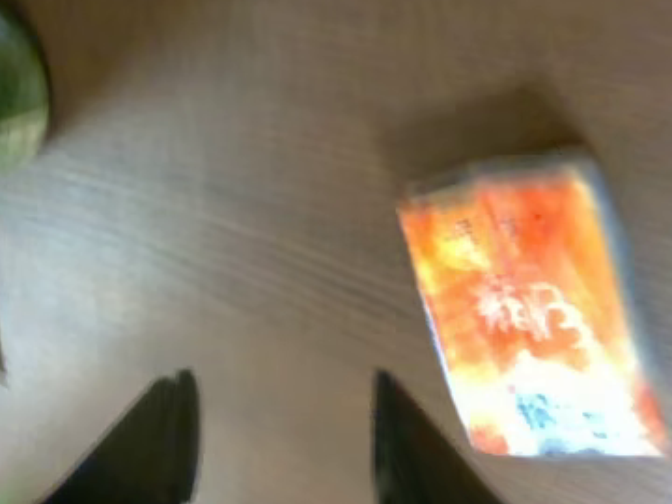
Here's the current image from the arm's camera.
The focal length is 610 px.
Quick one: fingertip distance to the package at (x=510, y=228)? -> 8.2 cm
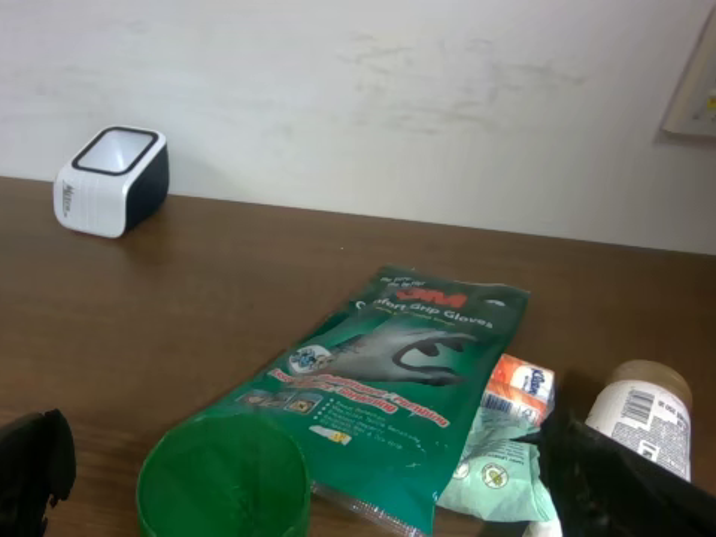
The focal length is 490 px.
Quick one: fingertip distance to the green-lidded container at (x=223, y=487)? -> 10.6 cm
